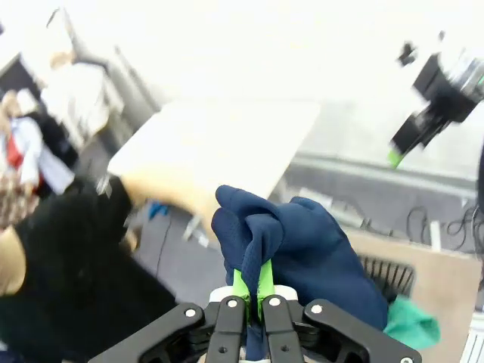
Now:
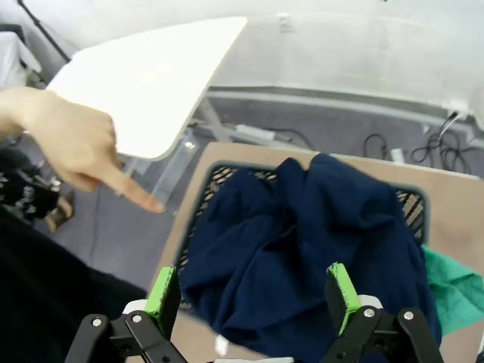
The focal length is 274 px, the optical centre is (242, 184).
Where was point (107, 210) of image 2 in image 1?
[173, 246]
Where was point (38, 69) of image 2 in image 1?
[121, 106]
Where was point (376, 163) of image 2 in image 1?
[397, 244]
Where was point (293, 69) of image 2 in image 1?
[354, 143]
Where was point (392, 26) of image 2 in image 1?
hidden
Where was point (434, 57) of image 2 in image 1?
[474, 139]
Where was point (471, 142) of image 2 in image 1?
out of view
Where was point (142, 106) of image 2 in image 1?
[233, 175]
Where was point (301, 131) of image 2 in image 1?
[355, 200]
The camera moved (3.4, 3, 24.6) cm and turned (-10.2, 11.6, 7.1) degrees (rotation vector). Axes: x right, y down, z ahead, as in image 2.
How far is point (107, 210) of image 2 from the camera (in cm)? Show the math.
Same point in image 1: (173, 246)
Lens distortion: too large to triangulate
Depth ≈ 183.8 cm
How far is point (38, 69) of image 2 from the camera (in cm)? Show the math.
Same point in image 1: (121, 106)
Lens distortion: too large to triangulate
Depth ≈ 200.1 cm
